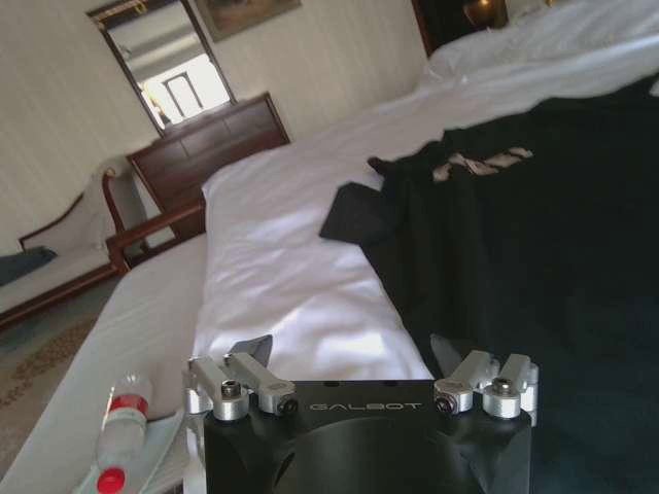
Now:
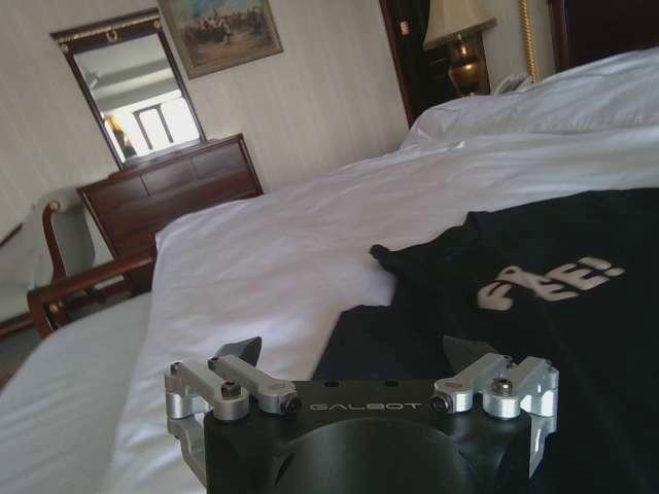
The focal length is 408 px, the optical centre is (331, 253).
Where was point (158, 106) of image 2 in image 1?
[185, 73]
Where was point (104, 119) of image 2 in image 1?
[141, 90]
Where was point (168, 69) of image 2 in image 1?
[193, 35]
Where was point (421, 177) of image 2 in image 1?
[422, 111]
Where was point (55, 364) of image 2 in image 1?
[139, 287]
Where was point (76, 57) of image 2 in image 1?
[110, 32]
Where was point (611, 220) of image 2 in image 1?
[542, 121]
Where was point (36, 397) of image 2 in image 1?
[132, 307]
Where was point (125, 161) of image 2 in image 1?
[164, 127]
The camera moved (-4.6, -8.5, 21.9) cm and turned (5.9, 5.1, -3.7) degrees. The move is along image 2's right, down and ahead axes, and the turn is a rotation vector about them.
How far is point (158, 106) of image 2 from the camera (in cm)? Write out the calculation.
Same point in image 1: (185, 73)
Lens distortion: small
With the camera's turn undone = (185, 73) rotated by (-5.9, -5.1, 3.7) degrees = (160, 106)
Shift in x = 160 - 158 = 2 px, too small to triangulate
Estimated depth: about 309.5 cm
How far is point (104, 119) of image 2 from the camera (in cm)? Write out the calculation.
Same point in image 1: (141, 90)
Lens distortion: small
With the camera's turn undone = (141, 90) rotated by (-5.9, -5.1, 3.7) degrees = (113, 118)
Shift in x = 113 - 104 = 9 px, too small to triangulate
Estimated depth: about 299.3 cm
